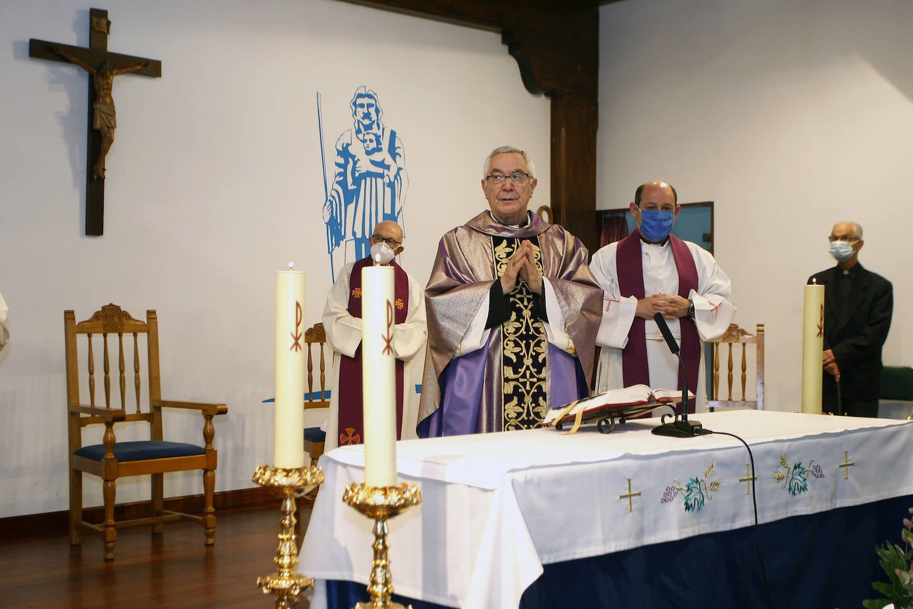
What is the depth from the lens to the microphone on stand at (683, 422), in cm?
258.6
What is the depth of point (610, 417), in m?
2.662
